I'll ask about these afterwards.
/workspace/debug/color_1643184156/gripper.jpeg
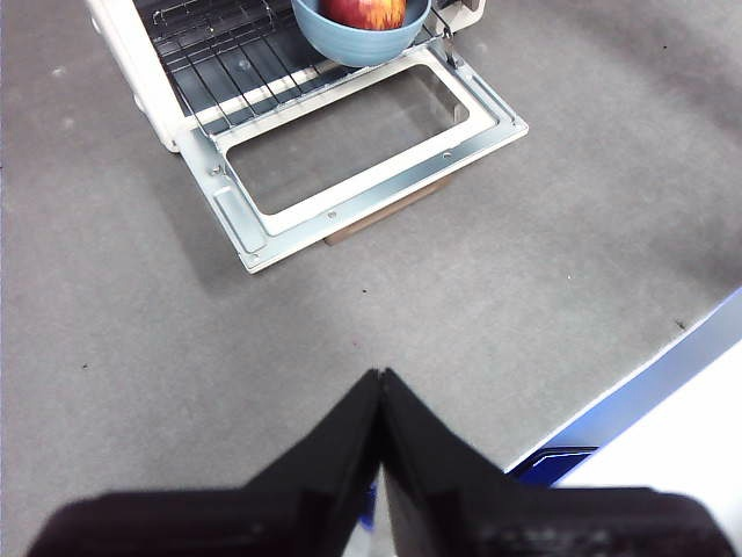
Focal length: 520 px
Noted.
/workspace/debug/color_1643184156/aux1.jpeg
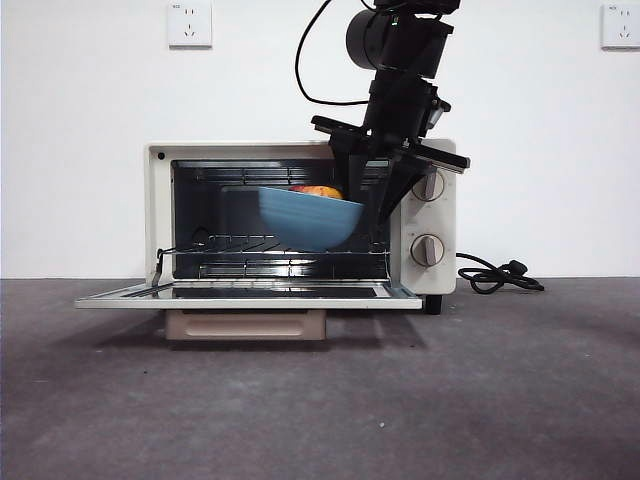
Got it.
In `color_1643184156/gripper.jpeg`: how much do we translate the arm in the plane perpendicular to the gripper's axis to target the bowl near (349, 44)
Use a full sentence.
Along its own axes, the gripper should go toward the bowl near (349, 44) by 1.0in to the left and 4.0in up.
